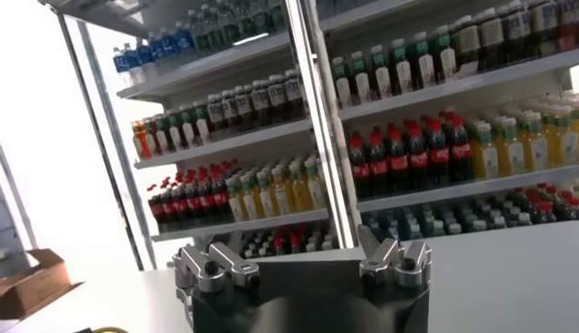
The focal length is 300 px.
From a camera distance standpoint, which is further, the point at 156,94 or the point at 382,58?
the point at 156,94

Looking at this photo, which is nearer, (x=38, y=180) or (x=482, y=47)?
(x=482, y=47)

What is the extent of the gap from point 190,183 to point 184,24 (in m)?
0.71

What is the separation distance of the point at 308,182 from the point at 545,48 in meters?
0.92

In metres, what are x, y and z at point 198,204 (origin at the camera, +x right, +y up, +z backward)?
(-0.426, -0.163, -1.341)

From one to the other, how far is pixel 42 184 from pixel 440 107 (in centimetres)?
290.8

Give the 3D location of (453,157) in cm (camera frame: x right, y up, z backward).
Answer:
(57.0, 3.6, -104.4)

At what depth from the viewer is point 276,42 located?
115.0 cm

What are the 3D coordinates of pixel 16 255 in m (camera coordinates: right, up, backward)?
(-2.403, -0.762, -2.564)

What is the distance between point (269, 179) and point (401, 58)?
694 mm

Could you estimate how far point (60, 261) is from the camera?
2.35 m

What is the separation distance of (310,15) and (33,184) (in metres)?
2.64

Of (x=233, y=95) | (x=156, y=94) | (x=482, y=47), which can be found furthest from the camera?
(x=156, y=94)

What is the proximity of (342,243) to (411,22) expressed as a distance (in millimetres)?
982

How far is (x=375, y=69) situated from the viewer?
110.7 centimetres

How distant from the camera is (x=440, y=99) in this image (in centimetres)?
128.9

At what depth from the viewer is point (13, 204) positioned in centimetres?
250.7

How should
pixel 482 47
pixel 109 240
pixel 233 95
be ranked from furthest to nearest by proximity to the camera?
pixel 109 240
pixel 233 95
pixel 482 47

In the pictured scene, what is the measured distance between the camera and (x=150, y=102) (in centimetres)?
164.0

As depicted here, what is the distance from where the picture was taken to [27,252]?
8.021ft

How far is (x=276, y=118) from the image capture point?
4.079 ft

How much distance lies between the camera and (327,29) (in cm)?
107.9

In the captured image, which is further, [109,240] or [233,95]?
[109,240]
